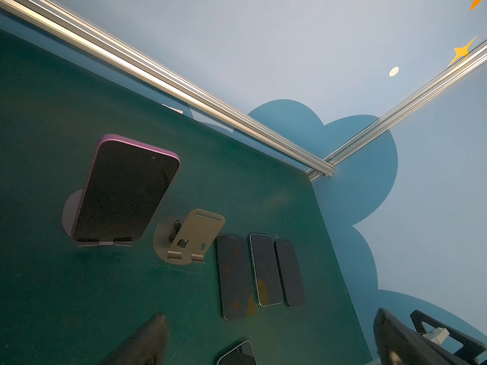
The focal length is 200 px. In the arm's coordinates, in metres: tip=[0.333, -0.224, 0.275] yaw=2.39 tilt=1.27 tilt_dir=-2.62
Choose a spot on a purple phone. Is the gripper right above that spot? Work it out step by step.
Purple phone: pixel (122, 192)
Spot straight below the gripper: (116, 362)
Error right in the image ~ -0.074 m (measured in the arm's xy plane; from this camera angle, the point appears right of the landing spot)
Error up in the image ~ 0.123 m
Image right, in the arm's axes = (cos(yaw), sin(yaw)) = (cos(2.39), sin(2.39)) = (-0.731, 0.683)
Image up, in the arm's axes = (-sin(yaw), cos(yaw)) = (-0.683, -0.731)
Move = error right * image right + error up * image up = -0.074 * (-0.731, 0.683) + 0.123 * (-0.683, -0.731) = (-0.030, -0.140) m
Goal = tip + move = (0.333, -0.224) + (-0.030, -0.140) = (0.303, -0.364) m
Distance to move = sqrt((-0.030)**2 + (-0.140)**2) = 0.143 m
Lined up (within 0.02 m)? 0.143 >= 0.02, so no
